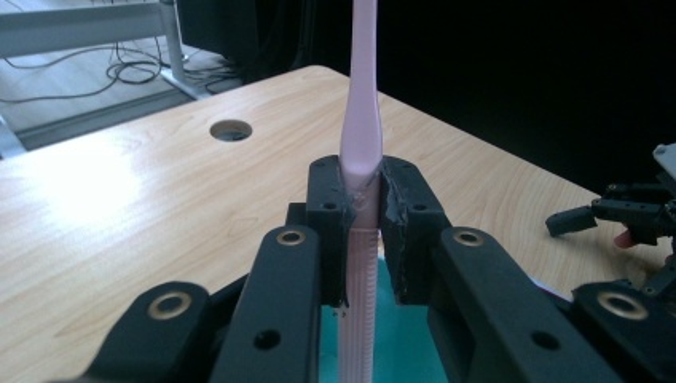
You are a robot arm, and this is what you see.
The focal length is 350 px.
The range from the camera to the teal cup located at (399,335) is 7.2 inches.
From the viewpoint of this photo, the toothbrush located at (362,144) is 3.6 inches away.
Of the spot at pixel (67,118) and the spot at pixel (316,122), the more distant from the viewpoint is the spot at pixel (67,118).
The distance from the camera to the spot at pixel (479,268) is 2.6 inches.
Checking the spot at pixel (418,267) against the spot at pixel (101,69), the one with less depth is the spot at pixel (418,267).
Between the spot at pixel (501,187) and the spot at pixel (322,71), the object deeper in the scene is the spot at pixel (322,71).
As the crow flies, the toothbrush located at (362,144) to the teal cup located at (399,335) is 5.1 inches.
The 3D distance between the spot at pixel (418,267) and the spot at pixel (101,69) comes to 81.7 inches.
